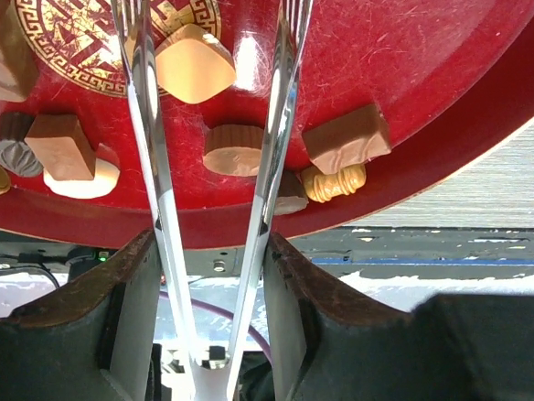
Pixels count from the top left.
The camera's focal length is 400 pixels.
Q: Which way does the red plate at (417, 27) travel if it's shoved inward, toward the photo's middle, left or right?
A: left
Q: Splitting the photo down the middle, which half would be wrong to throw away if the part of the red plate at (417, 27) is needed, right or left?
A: right
